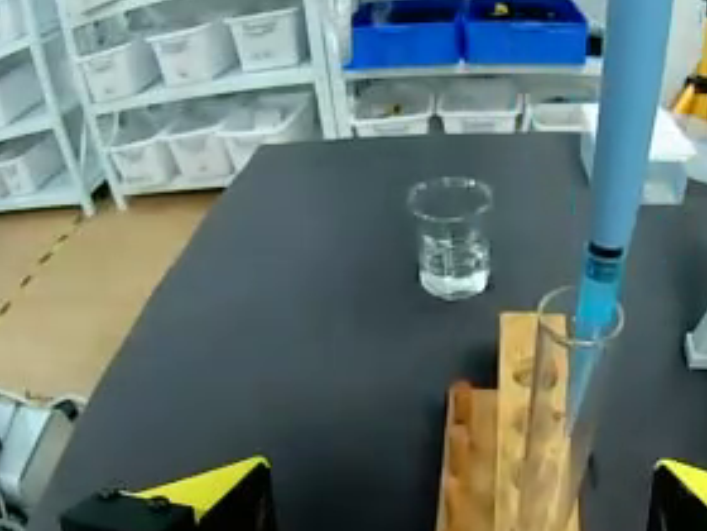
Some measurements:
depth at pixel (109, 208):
249.0 cm
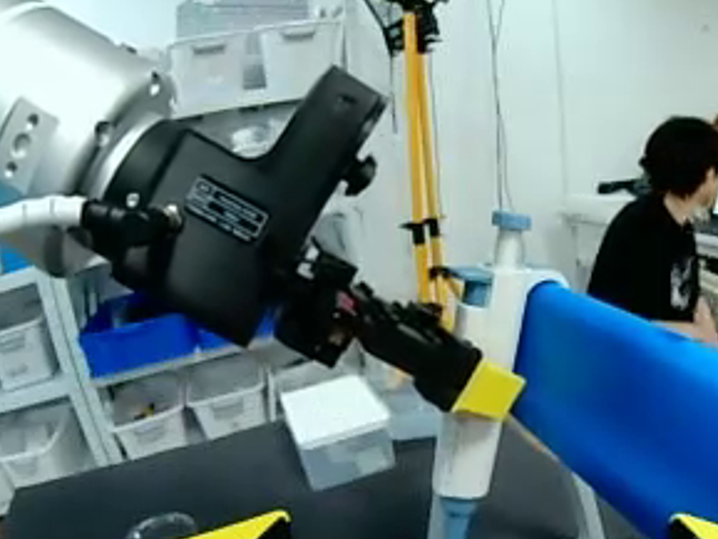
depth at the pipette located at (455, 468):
24.2 cm
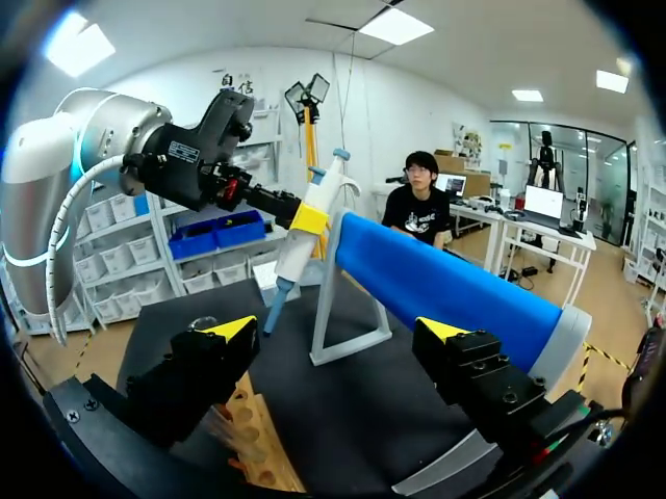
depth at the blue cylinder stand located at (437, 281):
14.3 cm
